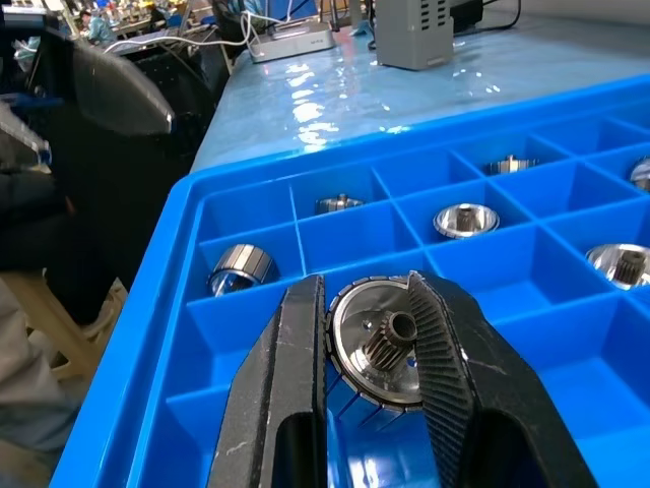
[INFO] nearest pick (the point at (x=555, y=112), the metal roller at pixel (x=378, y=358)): metal roller at pixel (x=378, y=358)
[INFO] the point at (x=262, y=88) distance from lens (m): 0.733
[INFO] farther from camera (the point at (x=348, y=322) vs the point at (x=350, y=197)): point at (x=350, y=197)
